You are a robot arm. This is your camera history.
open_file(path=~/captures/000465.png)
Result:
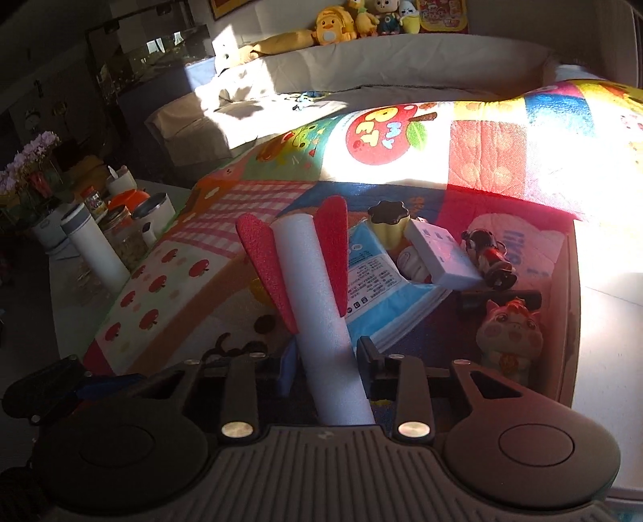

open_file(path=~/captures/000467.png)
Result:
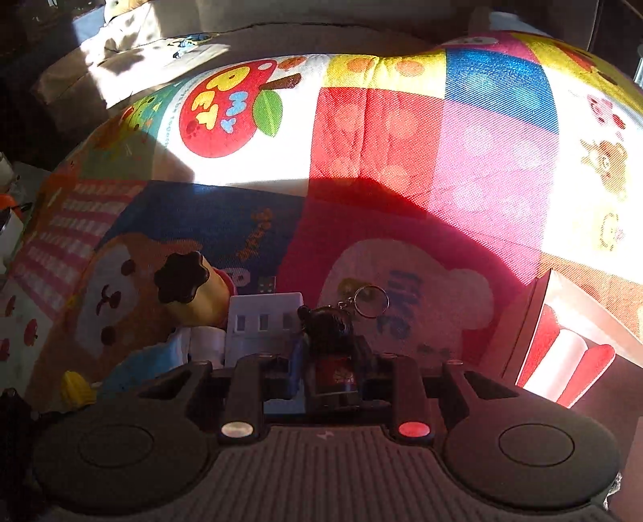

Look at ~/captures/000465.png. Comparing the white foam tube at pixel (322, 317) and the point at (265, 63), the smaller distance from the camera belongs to the white foam tube at pixel (322, 317).
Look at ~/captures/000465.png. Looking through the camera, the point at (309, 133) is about 18.9 inches away.
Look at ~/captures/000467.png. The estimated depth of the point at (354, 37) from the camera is 30.7 inches.
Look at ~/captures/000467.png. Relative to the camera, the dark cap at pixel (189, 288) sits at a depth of 6.6 inches.
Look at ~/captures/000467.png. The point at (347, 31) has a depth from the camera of 32.2 inches.
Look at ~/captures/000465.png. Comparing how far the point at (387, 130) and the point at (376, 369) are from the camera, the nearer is the point at (376, 369).
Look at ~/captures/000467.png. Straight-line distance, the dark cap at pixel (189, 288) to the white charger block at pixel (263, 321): 2.0 inches.
